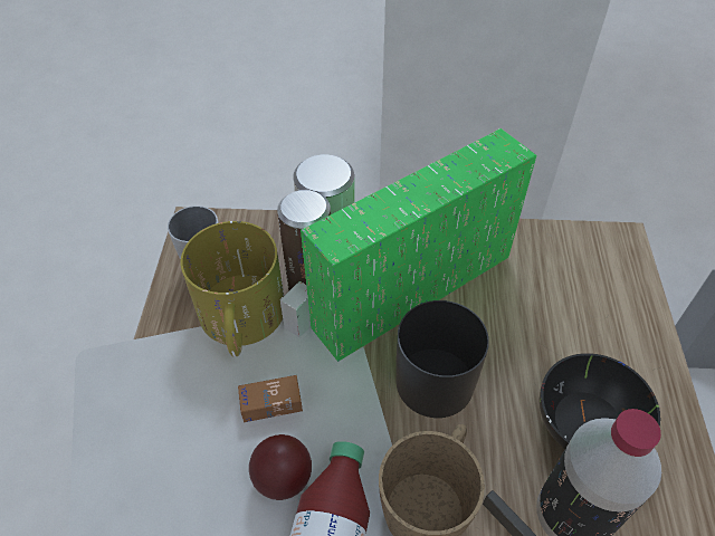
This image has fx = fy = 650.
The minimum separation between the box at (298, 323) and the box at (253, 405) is 0.058 m.
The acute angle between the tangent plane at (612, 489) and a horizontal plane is 59°.
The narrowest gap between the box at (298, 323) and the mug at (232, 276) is 0.007 m.
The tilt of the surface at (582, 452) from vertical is 31°.
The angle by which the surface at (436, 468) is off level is 83°.
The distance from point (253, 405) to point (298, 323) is 0.102 m.
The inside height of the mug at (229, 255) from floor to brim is 0.089 m.
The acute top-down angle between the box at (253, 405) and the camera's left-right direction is 12°.
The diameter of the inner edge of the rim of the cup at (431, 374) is 0.082 m.
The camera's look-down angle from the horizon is 51°.
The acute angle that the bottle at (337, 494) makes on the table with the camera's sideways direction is 78°.
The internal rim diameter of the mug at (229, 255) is 0.093 m.
